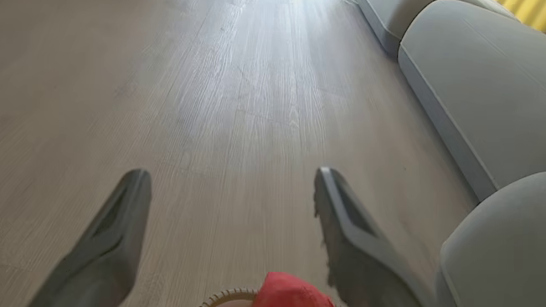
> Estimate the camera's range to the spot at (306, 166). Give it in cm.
99.1 cm.
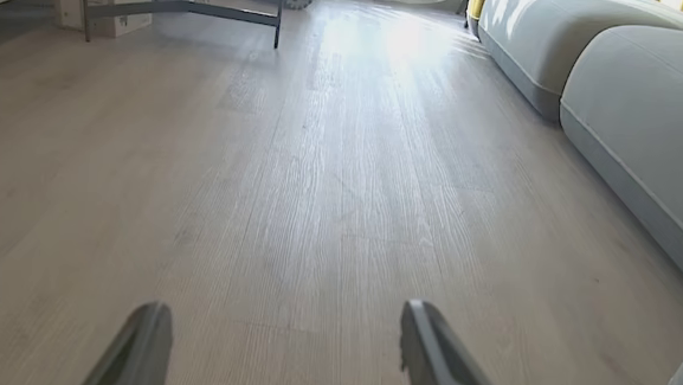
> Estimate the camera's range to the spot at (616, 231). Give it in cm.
131.9 cm.
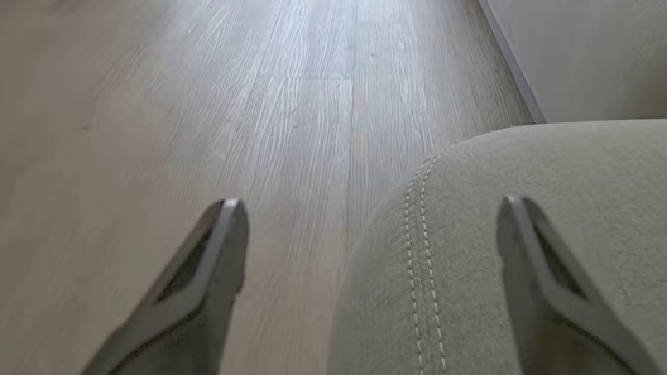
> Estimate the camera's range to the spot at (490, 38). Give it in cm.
134.2 cm.
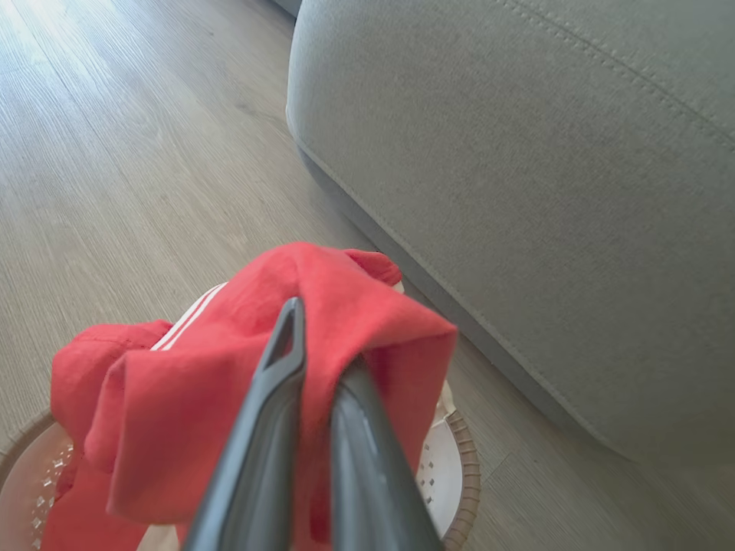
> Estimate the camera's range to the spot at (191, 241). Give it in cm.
47.6 cm.
